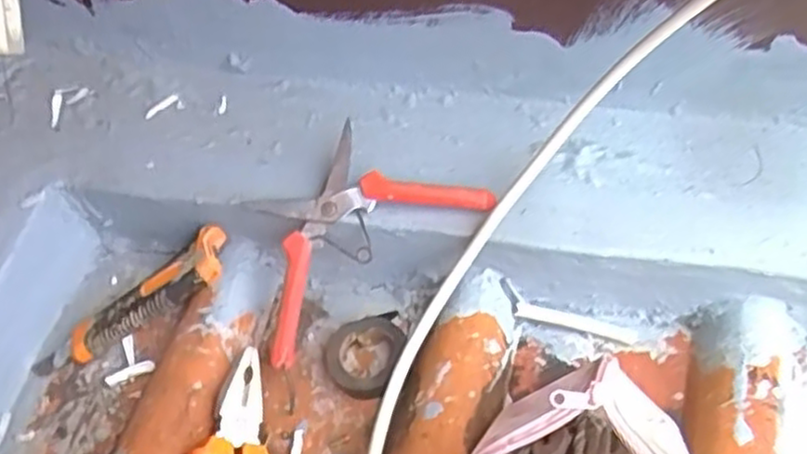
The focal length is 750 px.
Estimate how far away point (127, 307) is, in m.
0.54
